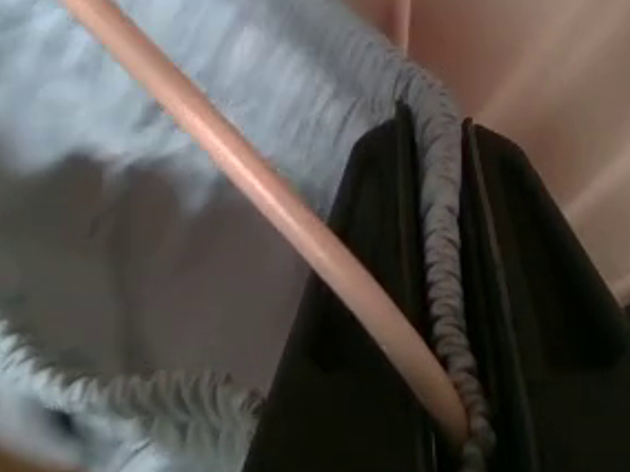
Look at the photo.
Prompt: If I'm looking through this camera, how far away is the surface at [617, 47]?
Response: 65.6 cm.

Prompt: If I'm looking through this camera, how far away is the surface at [560, 45]?
Response: 66.2 cm.

Prompt: If I'm looking through this camera, how far away is the surface at [575, 156]?
Response: 85.7 cm.

Prompt: If I'm looking through this camera, how far away is the surface at [593, 3]?
Response: 60.4 cm.

Prompt: If I'm looking through this camera, how far away is the surface at [580, 74]?
Response: 70.3 cm.

Prompt: Please estimate how far the surface at [580, 74] lies from the surface at [575, 156].
Response: 17.5 cm.

Prompt: The surface at [560, 45] from the surface at [593, 3], distance?
Response: 6.3 cm.

